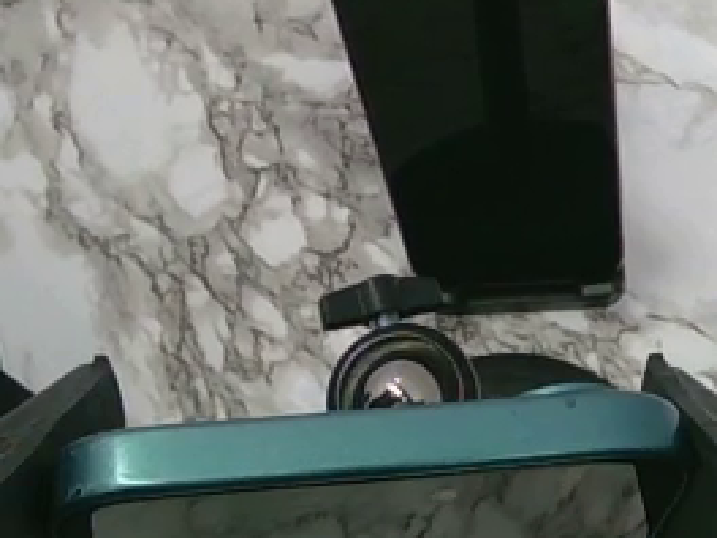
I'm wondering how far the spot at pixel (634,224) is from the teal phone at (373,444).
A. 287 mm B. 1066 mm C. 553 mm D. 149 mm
A.
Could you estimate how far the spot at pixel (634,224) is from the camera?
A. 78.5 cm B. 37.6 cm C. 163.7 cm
B.
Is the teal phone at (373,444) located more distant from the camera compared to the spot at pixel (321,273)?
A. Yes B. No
B.
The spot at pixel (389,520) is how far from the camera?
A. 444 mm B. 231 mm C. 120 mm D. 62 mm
C.
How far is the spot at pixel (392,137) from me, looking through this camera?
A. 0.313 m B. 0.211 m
A.
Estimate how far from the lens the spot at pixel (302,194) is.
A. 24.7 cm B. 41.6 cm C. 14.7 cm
B.
